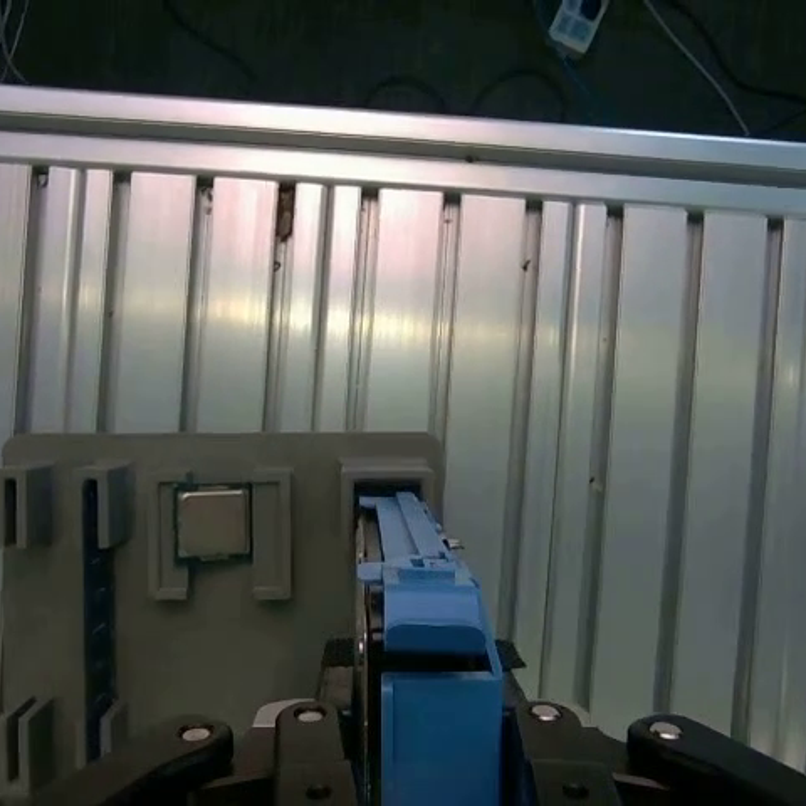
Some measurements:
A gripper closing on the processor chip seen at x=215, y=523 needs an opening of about 3 cm.
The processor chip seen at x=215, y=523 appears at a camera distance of 30 cm.
